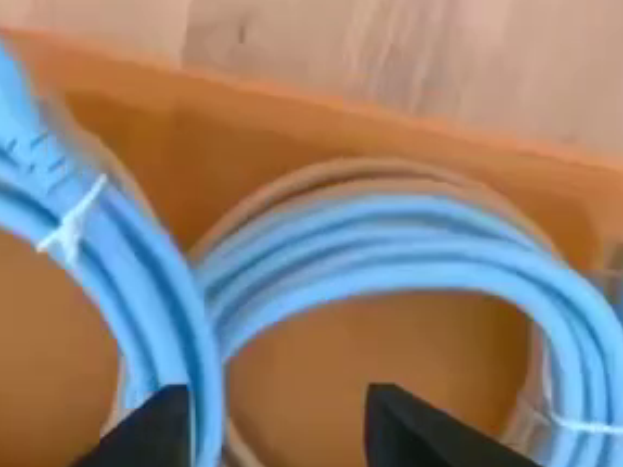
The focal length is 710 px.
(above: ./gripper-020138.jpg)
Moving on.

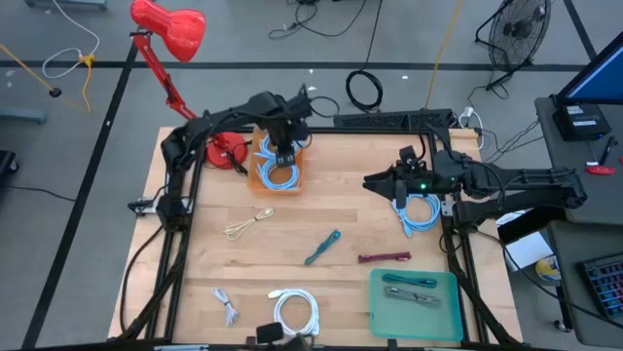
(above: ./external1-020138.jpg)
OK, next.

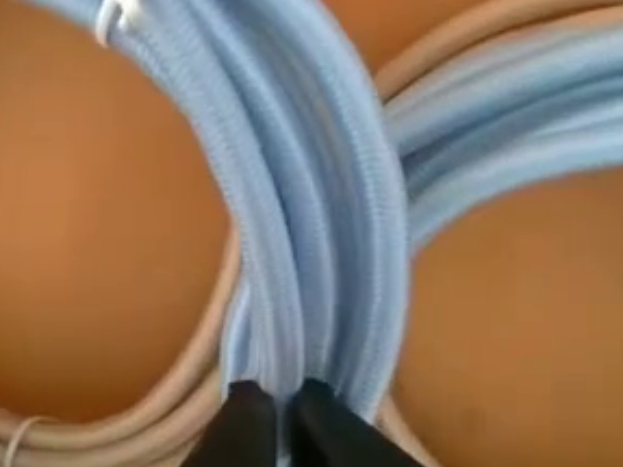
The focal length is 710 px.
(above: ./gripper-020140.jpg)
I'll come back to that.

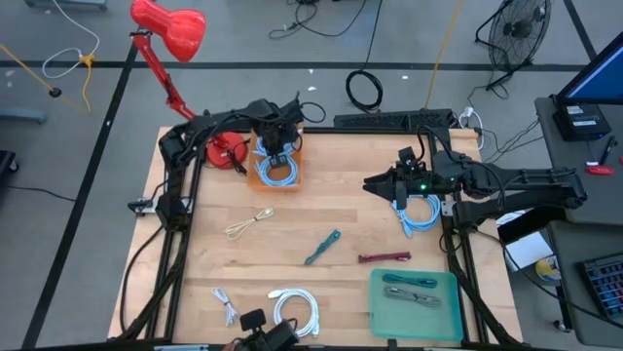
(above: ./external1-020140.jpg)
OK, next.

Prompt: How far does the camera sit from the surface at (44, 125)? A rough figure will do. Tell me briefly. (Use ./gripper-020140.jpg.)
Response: 15 centimeters.

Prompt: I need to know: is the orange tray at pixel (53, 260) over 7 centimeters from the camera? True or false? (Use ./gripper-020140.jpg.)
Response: true

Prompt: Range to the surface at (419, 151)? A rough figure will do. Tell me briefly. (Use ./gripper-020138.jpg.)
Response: Close to 22 centimeters.

